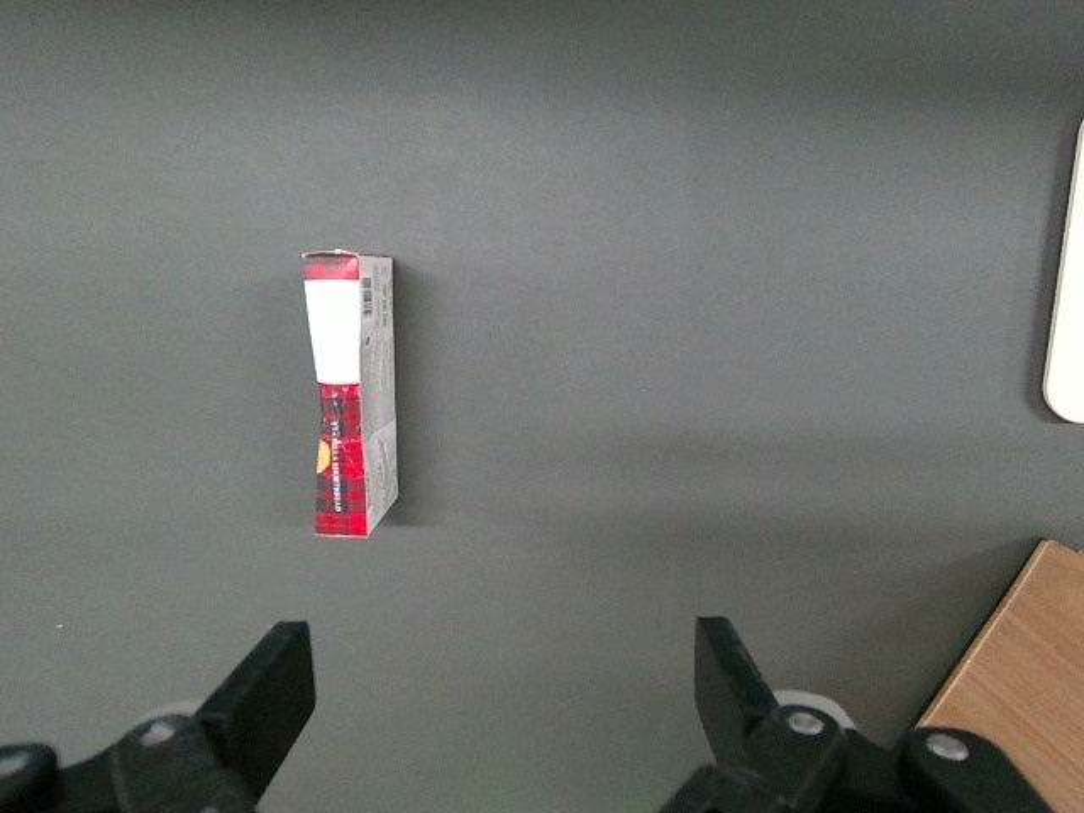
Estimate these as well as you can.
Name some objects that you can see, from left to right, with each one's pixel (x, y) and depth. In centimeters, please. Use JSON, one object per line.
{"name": "red and white box", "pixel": [349, 295], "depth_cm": 43.9}
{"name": "brown wooden block", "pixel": [1018, 685], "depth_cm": 54.6}

